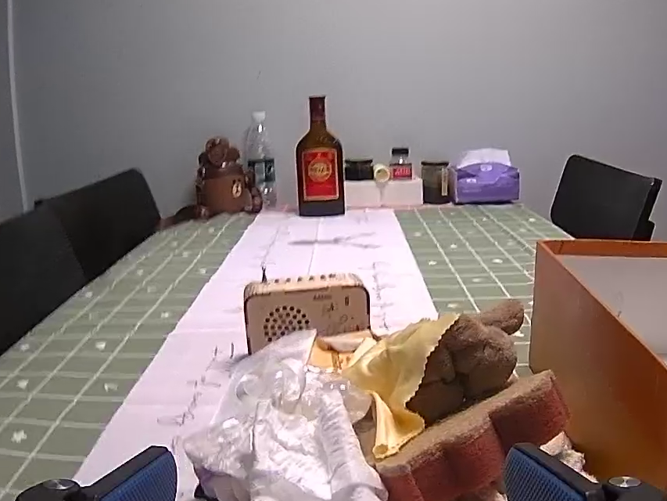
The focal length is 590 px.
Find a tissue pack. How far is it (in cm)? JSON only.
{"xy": [485, 178], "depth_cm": 125.8}
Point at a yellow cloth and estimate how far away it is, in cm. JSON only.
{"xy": [387, 375], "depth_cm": 36.8}
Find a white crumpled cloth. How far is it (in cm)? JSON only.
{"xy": [328, 487], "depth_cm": 29.3}
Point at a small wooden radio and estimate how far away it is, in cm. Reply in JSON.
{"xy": [305, 311], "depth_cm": 52.9}
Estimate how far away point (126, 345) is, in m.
0.60
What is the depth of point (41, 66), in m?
1.24
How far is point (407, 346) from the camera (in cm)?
36.0
